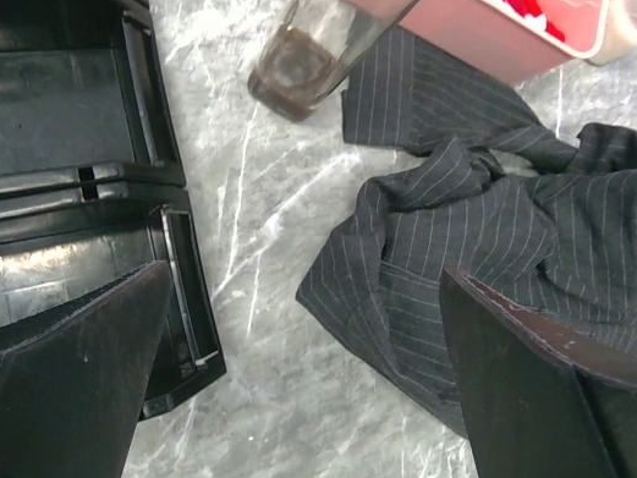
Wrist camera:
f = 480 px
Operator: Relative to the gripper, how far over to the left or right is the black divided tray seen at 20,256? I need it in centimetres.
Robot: 18.1 centimetres left.
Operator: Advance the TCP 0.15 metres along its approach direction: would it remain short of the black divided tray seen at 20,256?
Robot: Nope.
